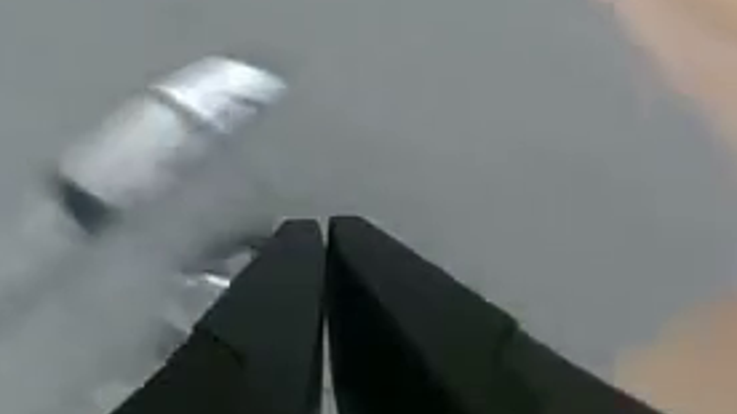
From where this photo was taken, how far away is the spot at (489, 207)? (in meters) 0.232
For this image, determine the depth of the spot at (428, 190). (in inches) 9.1
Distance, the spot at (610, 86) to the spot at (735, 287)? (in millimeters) 57
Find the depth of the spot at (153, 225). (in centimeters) 23.4
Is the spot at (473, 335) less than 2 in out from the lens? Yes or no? no
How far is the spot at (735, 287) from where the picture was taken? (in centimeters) 23.1
